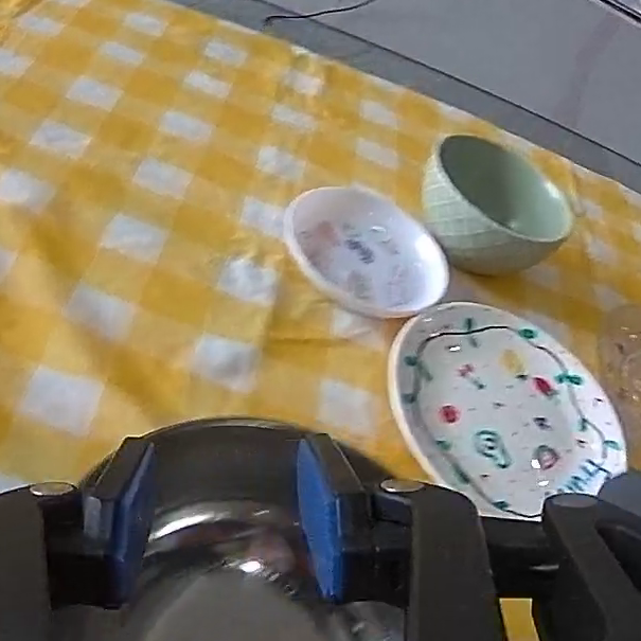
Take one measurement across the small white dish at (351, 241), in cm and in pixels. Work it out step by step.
Physical size ~ 9.5 cm
Edges: (295, 200), (433, 304)
Size in the image = sqrt((433 - 295)**2 + (304 - 200)**2) = 173 px
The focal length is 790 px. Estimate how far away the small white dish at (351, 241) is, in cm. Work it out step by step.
Distance from the camera = focal length * physical size / size in the image = 790 * 9.5 / 173 = 43.4 cm
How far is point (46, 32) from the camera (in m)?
0.511
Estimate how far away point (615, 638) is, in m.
0.062
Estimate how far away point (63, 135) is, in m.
0.439
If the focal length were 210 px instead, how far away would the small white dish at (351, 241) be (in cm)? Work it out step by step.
Distance from the camera = focal length * physical size / size in the image = 210 * 9.5 / 173 = 11.5 cm
